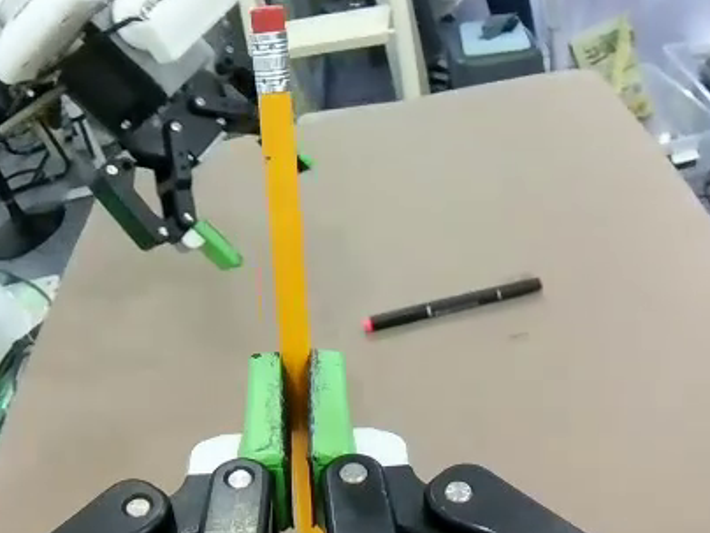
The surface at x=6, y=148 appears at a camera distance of 2.604 m.
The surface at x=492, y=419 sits 0.381 m from the camera.
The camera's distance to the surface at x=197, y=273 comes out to 0.549 m.
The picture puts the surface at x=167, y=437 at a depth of 0.417 m.
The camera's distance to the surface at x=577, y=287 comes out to 0.447 m.
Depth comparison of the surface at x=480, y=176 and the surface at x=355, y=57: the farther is the surface at x=355, y=57.
